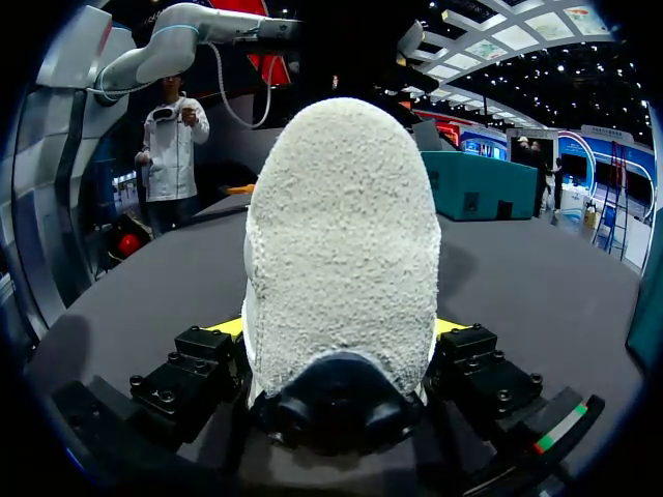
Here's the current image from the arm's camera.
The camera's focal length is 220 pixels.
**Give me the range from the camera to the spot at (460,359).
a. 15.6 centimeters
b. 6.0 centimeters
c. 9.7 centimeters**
b.

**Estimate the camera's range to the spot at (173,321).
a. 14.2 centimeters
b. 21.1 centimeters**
a.

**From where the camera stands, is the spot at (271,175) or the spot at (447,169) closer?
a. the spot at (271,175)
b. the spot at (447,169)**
a.

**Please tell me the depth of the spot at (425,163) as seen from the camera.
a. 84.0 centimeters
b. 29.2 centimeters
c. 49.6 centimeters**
c.

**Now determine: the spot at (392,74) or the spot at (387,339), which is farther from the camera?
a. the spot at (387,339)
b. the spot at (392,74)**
b.

